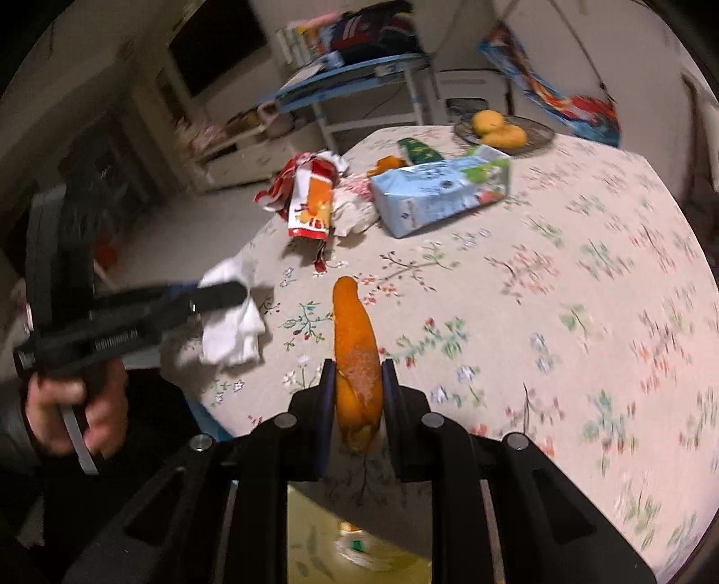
By how much does the camera's distance to the tissue at 234,327 exceed its distance to the spot at pixel 411,445? Use cm.
about 9.1 centimetres
From the viewpoint of this shot, is the spot at pixel 432,173 under 10 centimetres away?
no
Does the spot at pixel 171,347 fall at a range of less than 49 centimetres from the camera?
yes
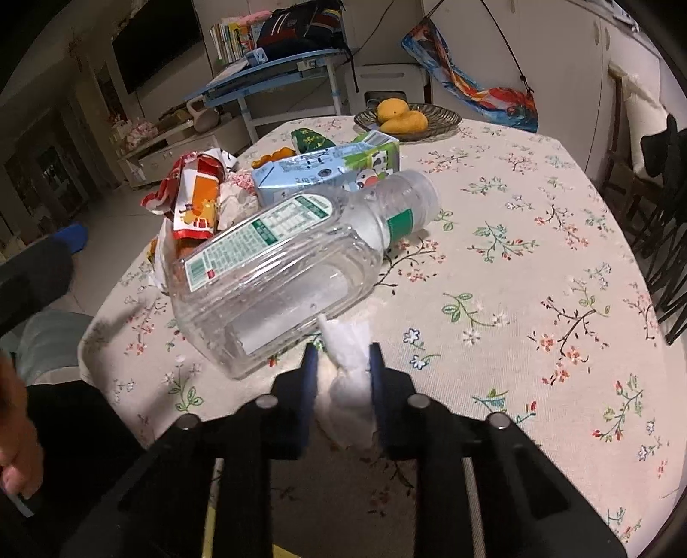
By how much does the camera's distance to the spot at pixel 431,191 exceed its distance to the crumpled white tissue at 350,382? Use cm.
about 4.3 centimetres
From the viewpoint of this shot, is the spot at pixel 177,282 under 14 centimetres away?
yes
Does the spot at pixel 497,230 fall at a range of less than 31 centimetres from the camera?
yes
